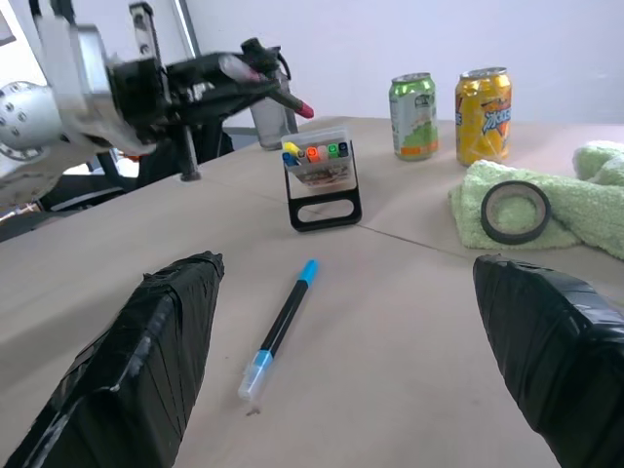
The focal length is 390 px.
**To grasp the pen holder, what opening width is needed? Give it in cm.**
7.8 cm

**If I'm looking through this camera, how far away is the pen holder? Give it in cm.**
41.7 cm

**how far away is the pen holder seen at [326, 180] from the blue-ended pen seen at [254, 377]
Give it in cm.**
23.5 cm

